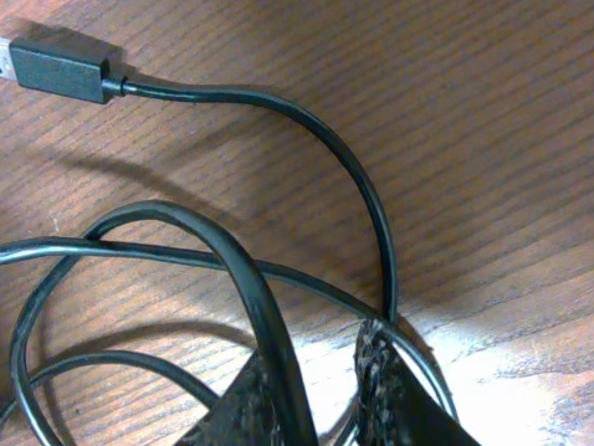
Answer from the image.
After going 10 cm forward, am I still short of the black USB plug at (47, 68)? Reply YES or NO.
NO

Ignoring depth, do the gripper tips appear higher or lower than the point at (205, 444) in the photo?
higher

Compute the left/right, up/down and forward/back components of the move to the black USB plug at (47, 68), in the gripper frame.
left 8.5 cm / up 6.2 cm / forward 6.4 cm

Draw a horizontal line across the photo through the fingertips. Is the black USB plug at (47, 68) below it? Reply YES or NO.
NO

